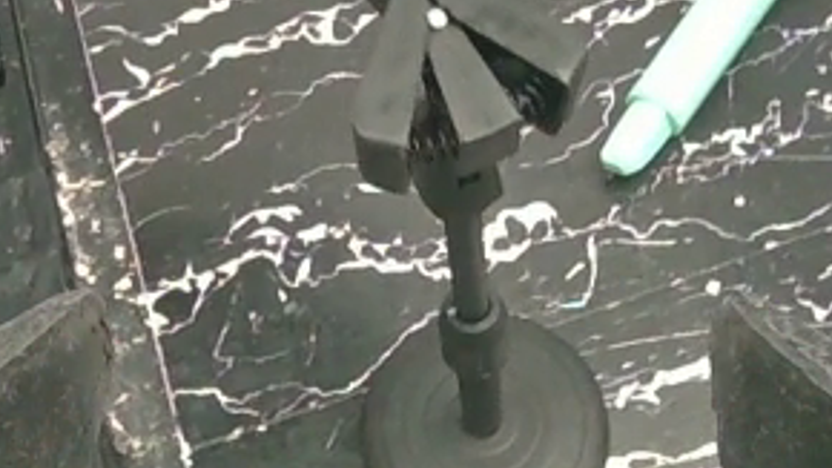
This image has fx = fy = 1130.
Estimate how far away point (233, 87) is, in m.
0.608
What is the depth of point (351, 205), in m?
0.567
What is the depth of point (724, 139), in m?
0.567
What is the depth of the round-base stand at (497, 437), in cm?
49.7
